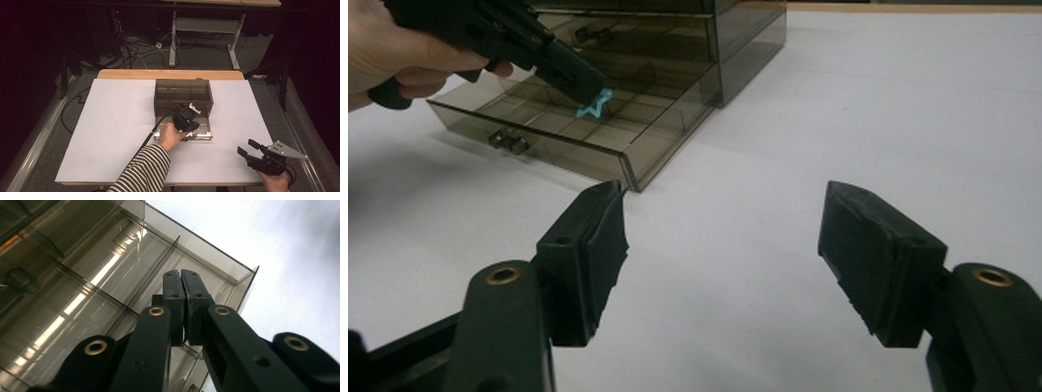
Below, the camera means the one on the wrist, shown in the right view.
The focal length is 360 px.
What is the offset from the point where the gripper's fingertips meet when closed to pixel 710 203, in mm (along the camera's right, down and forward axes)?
(1, -2, 94)

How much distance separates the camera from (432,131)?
1.054 feet

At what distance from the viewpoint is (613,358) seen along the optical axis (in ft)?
0.483

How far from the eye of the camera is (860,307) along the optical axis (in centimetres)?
8.5

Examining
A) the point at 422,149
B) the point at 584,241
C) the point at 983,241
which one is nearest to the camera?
the point at 584,241

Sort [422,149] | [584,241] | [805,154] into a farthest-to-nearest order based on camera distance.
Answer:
[422,149], [805,154], [584,241]

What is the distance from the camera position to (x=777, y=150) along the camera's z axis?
233mm

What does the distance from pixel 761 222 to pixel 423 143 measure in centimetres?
30.0

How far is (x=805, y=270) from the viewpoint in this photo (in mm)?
166

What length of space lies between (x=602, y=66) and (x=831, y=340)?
0.935 ft

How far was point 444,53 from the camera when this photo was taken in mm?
210

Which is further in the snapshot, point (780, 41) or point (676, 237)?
point (780, 41)

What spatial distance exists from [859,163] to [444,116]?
33.3cm

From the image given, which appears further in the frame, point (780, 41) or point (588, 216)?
point (780, 41)

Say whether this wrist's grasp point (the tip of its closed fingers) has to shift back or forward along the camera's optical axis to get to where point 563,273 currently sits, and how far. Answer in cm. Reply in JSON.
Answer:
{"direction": "back", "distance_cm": 4.4}

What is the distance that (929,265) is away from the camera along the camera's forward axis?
70mm

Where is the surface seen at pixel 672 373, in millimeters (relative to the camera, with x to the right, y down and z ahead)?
(-8, 70, 140)

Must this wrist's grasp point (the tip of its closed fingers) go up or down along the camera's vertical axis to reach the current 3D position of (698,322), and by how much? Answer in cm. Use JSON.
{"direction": "down", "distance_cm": 4.9}

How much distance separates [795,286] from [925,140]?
14.1 cm

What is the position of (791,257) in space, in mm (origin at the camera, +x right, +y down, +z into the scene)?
(47, 30, 173)

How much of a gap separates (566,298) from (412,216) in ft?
0.760

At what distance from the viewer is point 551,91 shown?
1.068ft

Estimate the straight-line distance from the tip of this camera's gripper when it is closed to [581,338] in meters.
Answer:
0.056

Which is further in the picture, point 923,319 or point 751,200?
point 751,200

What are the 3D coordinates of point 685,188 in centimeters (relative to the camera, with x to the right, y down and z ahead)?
(-0.5, -0.4, 21.8)

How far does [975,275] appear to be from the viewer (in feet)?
0.214

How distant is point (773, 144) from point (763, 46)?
0.119 metres
